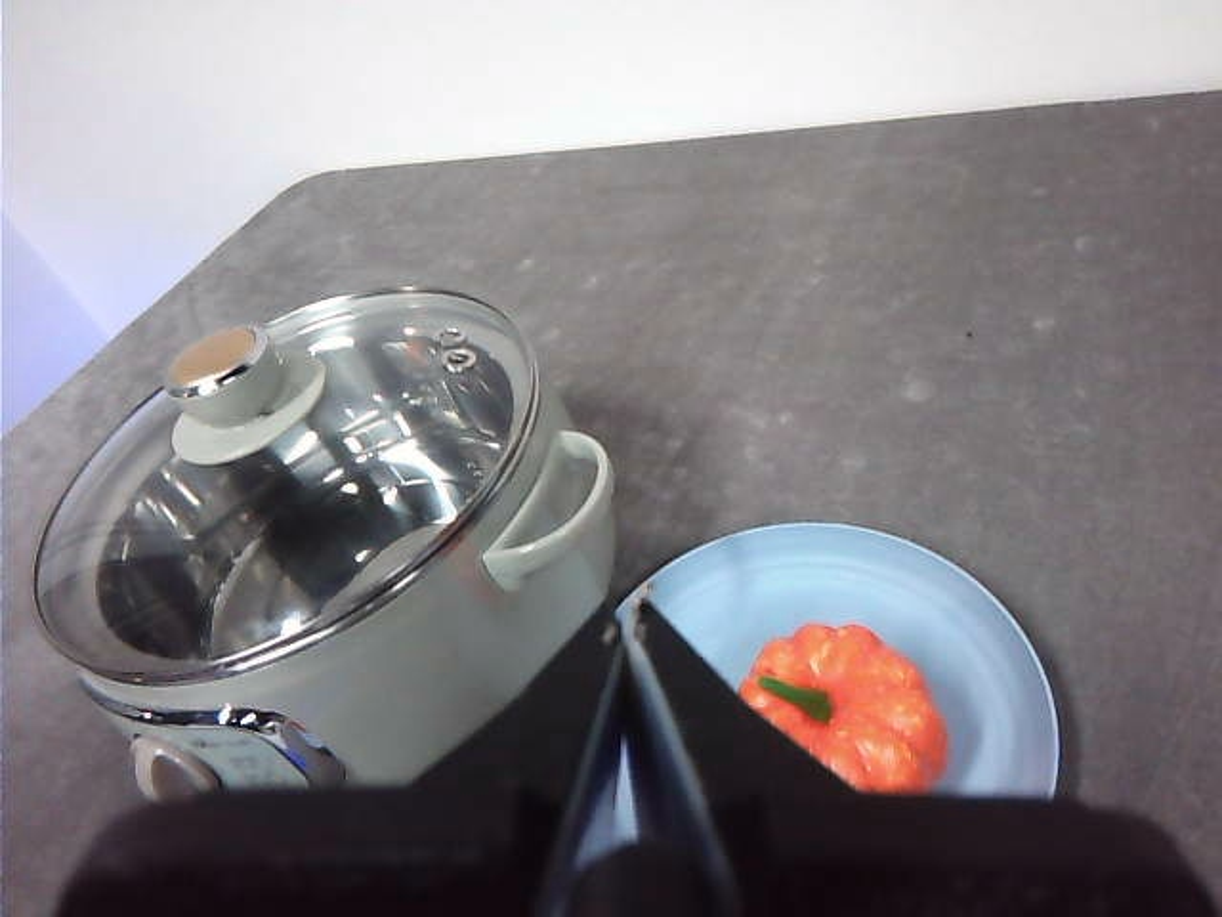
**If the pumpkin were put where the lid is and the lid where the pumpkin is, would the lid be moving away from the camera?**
No

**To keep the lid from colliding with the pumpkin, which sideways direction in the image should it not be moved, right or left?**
Right

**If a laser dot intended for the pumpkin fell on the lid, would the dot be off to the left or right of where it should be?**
Left

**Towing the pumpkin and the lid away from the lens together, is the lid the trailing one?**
No

